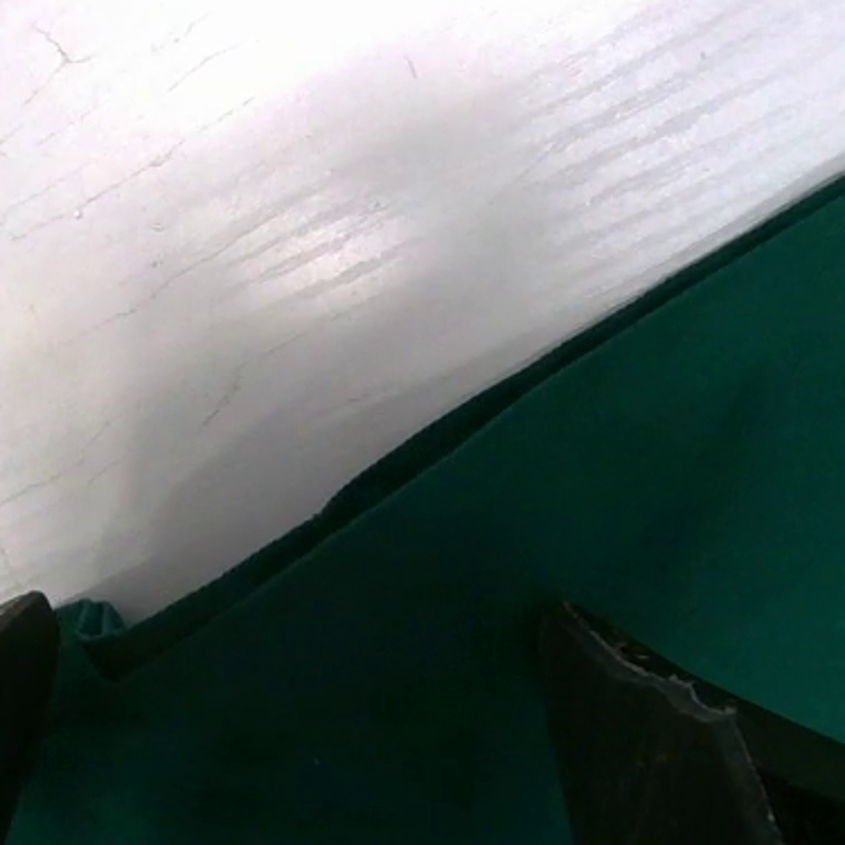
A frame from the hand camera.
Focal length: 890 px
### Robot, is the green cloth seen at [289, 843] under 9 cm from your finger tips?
yes

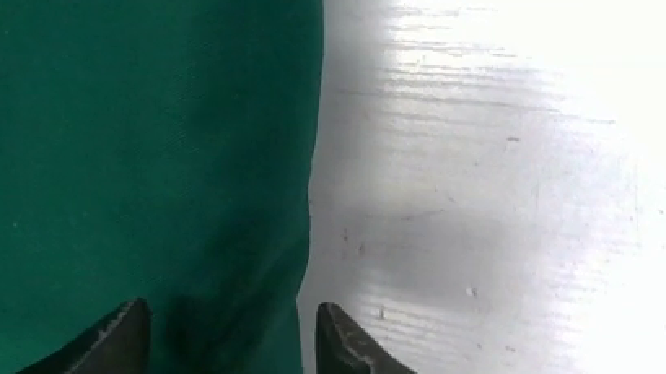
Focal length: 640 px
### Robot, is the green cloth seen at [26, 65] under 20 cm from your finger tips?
yes

